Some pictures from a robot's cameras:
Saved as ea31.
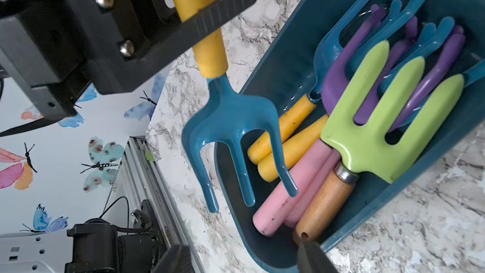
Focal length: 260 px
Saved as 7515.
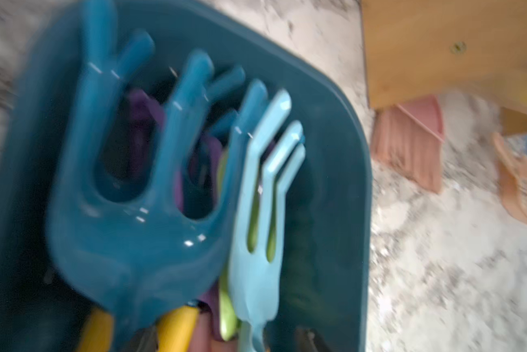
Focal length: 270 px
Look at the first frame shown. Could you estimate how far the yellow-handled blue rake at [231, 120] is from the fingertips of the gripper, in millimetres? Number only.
75
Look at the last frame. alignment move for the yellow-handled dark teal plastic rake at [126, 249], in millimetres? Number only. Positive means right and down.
-36, -23
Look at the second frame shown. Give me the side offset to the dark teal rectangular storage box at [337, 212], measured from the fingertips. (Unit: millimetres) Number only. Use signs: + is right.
69
